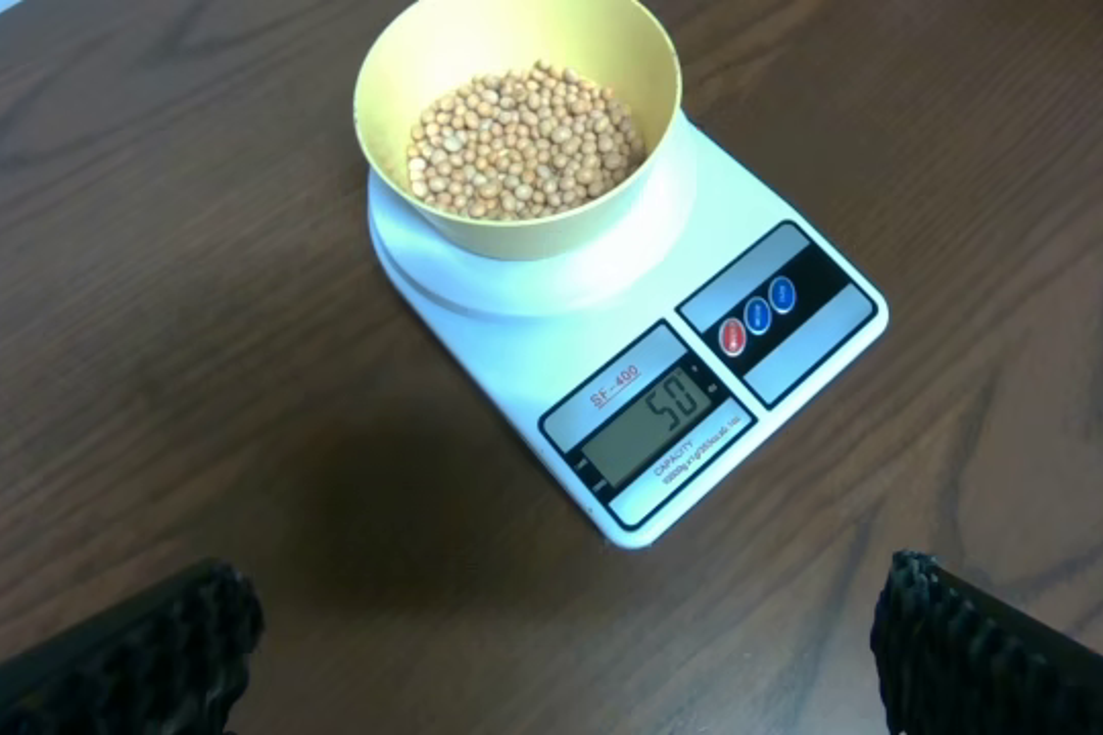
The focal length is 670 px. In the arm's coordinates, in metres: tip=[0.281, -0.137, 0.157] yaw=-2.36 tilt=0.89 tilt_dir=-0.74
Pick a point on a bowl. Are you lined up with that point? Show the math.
Bowl: at (454, 39)
Spot straight below the gripper: (591, 644)
Offset right in the picture ≈ -0.055 m
Offset up in the picture ≈ 0.227 m
Picture right, in the arm's axes = (cos(yaw), sin(yaw)) = (cos(-2.36), sin(-2.36)) = (-0.710, -0.704)
Picture up, in the arm's axes = (-sin(yaw), cos(yaw)) = (0.704, -0.710)
Move = offset right × picture right + offset up × picture up = -0.055 × (-0.710, -0.704) + 0.227 × (0.704, -0.710) = (0.199, -0.122) m
Target = tip + move = (0.281, -0.137) + (0.199, -0.122) = (0.480, -0.259) m
Distance to move = √(0.199² + (-0.122)²) = 0.233 m
Lined up (within 0.02 m)? 0.233 ≥ 0.02, so no
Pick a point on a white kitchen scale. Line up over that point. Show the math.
White kitchen scale: at (654, 344)
Spot straight below the gripper: (591, 644)
Offset right in the picture ≈ 0.026 m
Offset up in the picture ≈ 0.111 m
Picture right, in the arm's axes = (cos(yaw), sin(yaw)) = (cos(-2.36), sin(-2.36)) = (-0.710, -0.704)
Picture up, in the arm's axes = (-sin(yaw), cos(yaw)) = (0.704, -0.710)
Move = offset right × picture right + offset up × picture up = 0.026 × (-0.710, -0.704) + 0.111 × (0.704, -0.710) = (0.060, -0.097) m
Target = tip + move = (0.281, -0.137) + (0.060, -0.097) = (0.341, -0.234) m
Distance to move = √(0.060² + (-0.097)²) = 0.114 m
Lined up to begin with (within 0.02 m)? 0.114 ≥ 0.02, so no
